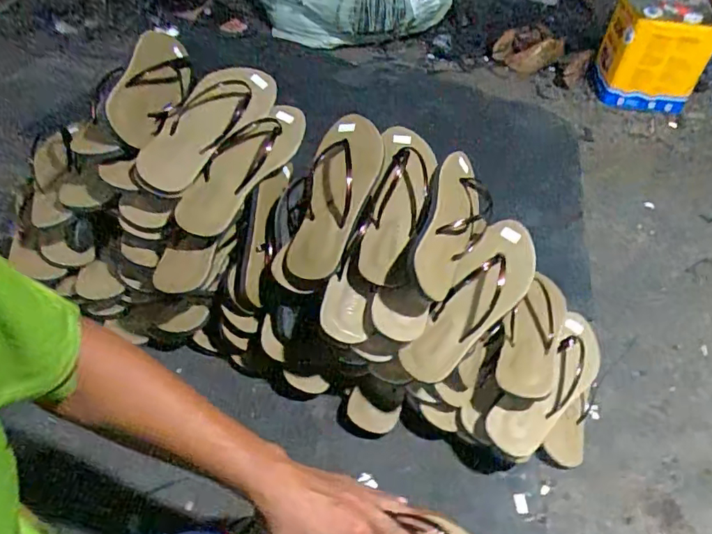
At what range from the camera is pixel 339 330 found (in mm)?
649

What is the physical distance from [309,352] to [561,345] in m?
0.351

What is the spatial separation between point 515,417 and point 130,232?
566mm

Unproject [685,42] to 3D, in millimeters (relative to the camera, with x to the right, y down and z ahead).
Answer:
(859, -584, 1377)

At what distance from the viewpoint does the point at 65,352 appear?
37.7 cm

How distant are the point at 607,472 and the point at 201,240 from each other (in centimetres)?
65.2

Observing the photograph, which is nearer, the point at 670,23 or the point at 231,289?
the point at 231,289

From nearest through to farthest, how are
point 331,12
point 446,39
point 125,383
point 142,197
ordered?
point 125,383 → point 142,197 → point 331,12 → point 446,39

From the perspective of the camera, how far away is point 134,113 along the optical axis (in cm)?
73.8

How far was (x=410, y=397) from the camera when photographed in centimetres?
71.6

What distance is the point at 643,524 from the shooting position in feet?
2.330

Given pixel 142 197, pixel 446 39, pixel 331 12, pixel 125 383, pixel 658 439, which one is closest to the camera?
pixel 125 383

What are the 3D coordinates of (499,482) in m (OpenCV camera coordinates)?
(0.194, 0.291, 0.716)

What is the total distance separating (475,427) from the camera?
0.714 m

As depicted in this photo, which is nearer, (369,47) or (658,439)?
(658,439)

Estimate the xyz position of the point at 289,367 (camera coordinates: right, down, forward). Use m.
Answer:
(-0.093, 0.140, 0.740)

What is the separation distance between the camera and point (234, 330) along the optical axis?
751 millimetres

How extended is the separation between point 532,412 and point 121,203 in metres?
0.599

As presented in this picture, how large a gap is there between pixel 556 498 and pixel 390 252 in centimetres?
40.7

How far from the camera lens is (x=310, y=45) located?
55.25 inches

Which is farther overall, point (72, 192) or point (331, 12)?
point (331, 12)

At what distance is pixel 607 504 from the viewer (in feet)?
2.369

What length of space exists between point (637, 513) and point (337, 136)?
657mm
